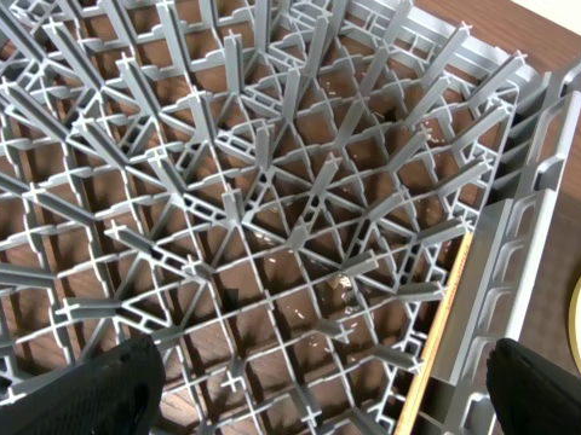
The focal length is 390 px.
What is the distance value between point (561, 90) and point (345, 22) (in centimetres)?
21.1

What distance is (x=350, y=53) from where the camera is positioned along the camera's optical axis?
39.3cm

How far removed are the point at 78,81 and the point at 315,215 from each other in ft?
0.78

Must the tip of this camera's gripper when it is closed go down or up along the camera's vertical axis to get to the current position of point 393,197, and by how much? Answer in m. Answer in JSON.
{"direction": "up", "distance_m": 0.048}

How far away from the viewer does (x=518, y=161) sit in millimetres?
343

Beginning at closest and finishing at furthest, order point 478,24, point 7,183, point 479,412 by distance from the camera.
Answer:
point 479,412, point 7,183, point 478,24

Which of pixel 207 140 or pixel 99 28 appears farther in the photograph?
pixel 99 28

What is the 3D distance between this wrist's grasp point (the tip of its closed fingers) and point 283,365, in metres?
0.25

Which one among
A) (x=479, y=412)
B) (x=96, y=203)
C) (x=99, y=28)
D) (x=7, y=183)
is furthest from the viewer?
(x=99, y=28)

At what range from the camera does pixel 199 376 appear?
32.0 centimetres

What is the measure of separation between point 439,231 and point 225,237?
18.0 cm

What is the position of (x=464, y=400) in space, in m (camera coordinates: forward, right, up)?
(0.263, 0.122, -0.128)

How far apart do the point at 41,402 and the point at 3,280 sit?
275mm

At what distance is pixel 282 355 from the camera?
12.88 inches

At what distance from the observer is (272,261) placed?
1.133 feet

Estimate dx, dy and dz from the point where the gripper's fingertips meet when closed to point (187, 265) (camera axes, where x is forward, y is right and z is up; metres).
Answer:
(0.221, -0.088, -0.004)

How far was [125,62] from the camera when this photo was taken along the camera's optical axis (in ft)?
0.92

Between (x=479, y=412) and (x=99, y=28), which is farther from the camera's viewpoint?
(x=99, y=28)

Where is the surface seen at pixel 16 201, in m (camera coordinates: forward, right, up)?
(0.337, -0.221, 0.013)

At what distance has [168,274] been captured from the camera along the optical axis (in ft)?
1.10

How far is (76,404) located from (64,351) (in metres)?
0.28

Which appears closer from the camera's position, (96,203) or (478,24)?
(96,203)

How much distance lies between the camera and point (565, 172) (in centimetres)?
39.9

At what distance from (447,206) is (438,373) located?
0.487 feet

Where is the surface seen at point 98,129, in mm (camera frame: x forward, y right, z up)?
(283, -132, 61)

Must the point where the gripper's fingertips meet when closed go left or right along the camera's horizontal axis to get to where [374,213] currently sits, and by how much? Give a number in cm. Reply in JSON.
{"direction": "right", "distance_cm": 6.3}

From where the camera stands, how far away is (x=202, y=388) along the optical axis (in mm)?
319
